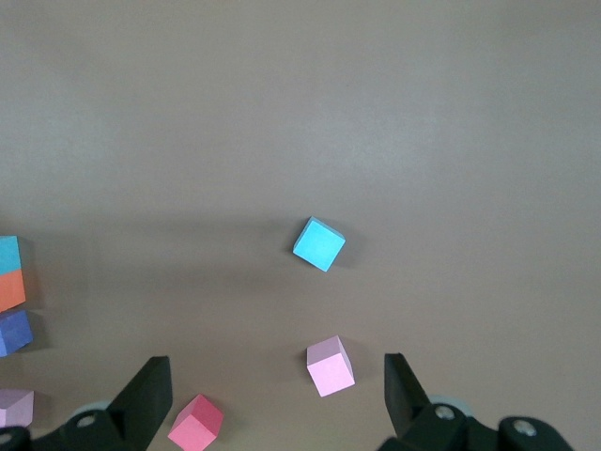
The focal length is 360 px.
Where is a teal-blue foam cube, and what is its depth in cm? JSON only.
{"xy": [320, 243], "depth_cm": 55.7}
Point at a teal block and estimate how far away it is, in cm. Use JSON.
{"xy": [9, 243], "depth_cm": 60.1}
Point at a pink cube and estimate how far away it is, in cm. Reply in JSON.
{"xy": [329, 364], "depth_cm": 57.9}
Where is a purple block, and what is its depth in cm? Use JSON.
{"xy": [23, 417], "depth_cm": 63.4}
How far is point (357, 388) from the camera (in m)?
0.651
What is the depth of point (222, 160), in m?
0.597
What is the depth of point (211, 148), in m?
0.595
